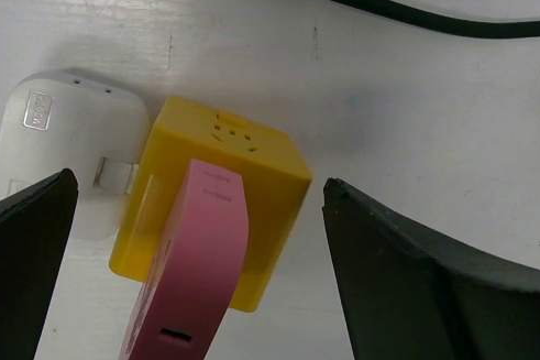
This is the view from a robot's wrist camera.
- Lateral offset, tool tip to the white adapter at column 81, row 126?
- Left 4.7 centimeters
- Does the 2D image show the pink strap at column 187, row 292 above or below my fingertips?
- Below
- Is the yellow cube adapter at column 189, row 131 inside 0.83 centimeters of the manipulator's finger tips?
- No
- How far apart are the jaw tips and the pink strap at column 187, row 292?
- 5.9 centimeters
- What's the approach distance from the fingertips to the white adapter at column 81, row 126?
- 2.8 centimeters
